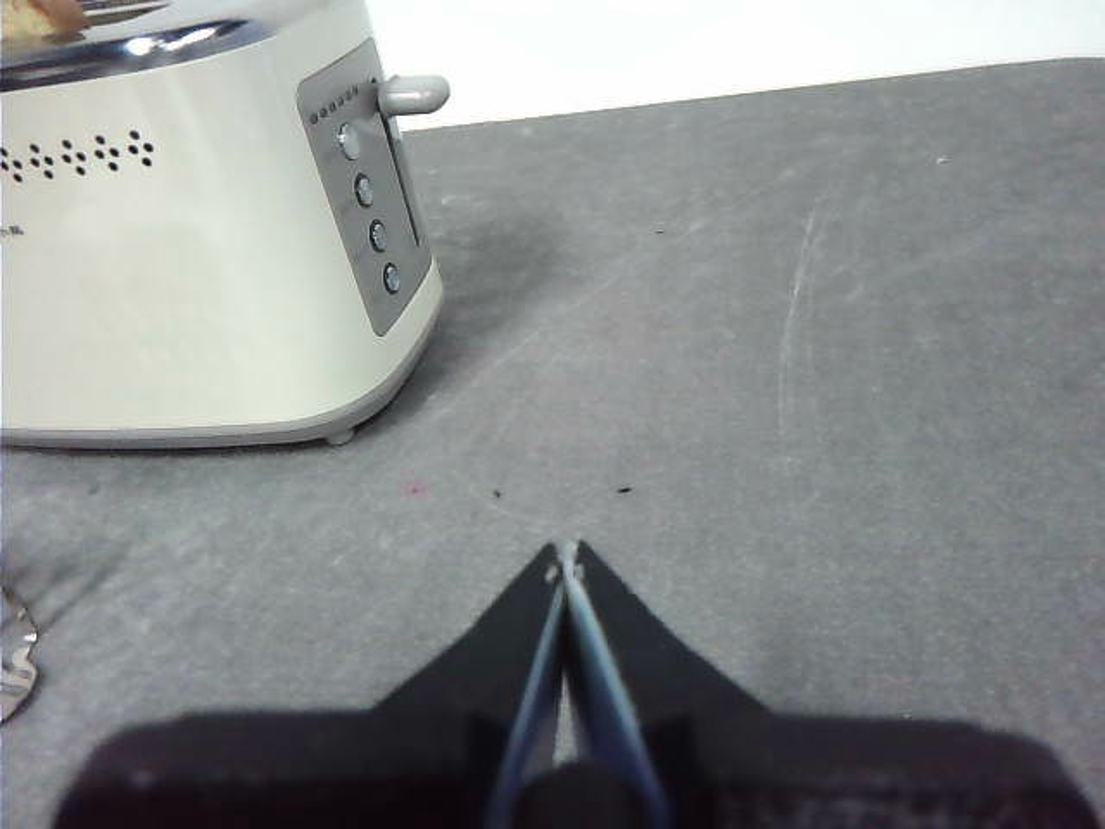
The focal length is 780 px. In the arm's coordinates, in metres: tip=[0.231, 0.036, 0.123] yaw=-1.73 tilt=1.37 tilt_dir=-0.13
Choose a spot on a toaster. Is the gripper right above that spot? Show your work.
Toaster: pixel (225, 280)
Where the gripper would land: below the image
Error right in the image ≈ -0.137 m
Error up in the image ≈ 0.195 m
Image right, in the arm's axes = (cos(yaw), sin(yaw)) = (cos(-1.73), sin(-1.73)) = (-0.159, -0.987)
Image up, in the arm's axes = (-sin(yaw), cos(yaw)) = (0.987, -0.159)
Move = error right × image right + error up × image up = -0.137 × (-0.159, -0.987) + 0.195 × (0.987, -0.159) = (0.214, 0.104) m
Goal = tip + move = (0.231, 0.036) + (0.214, 0.104) = (0.445, 0.140) m
Distance to move = √(0.214² + 0.104²) = 0.238 m
Lined up (within 0.02 m)? 0.238 ≥ 0.02, so no
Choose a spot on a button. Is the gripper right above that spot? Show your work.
Button: pixel (377, 234)
Where the gripper would land: below the image
Error right in the image ≈ -0.088 m
Error up in the image ≈ 0.247 m
Image right, in the arm's axes = (cos(yaw), sin(yaw)) = (cos(-1.73), sin(-1.73)) = (-0.159, -0.987)
Image up, in the arm's axes = (-sin(yaw), cos(yaw)) = (0.987, -0.159)
Move = error right × image right + error up × image up = -0.088 × (-0.159, -0.987) + 0.247 × (0.987, -0.159) = (0.258, 0.048) m
Goal = tip + move = (0.231, 0.036) + (0.258, 0.048) = (0.489, 0.084) m
Distance to move = √(0.258² + 0.048²) = 0.262 m
Lined up (within 0.02 m)? 0.262 ≥ 0.02, so no
